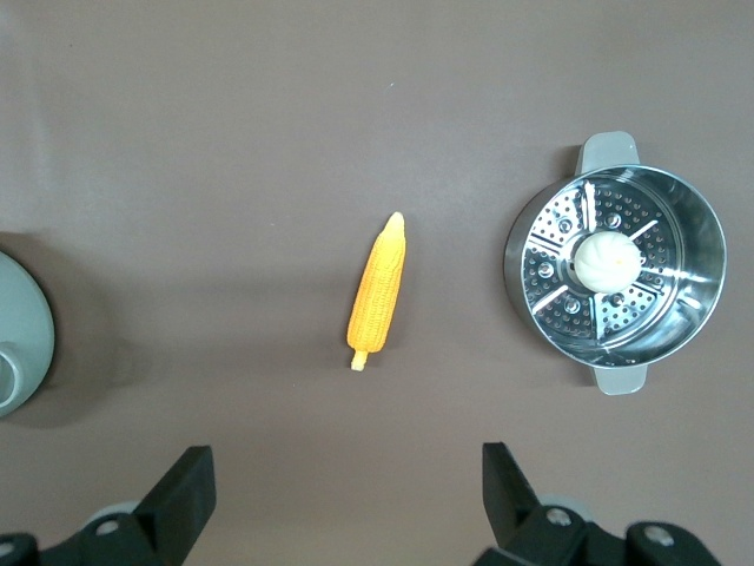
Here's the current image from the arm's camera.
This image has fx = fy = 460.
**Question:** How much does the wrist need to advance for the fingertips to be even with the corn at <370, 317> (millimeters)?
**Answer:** 410

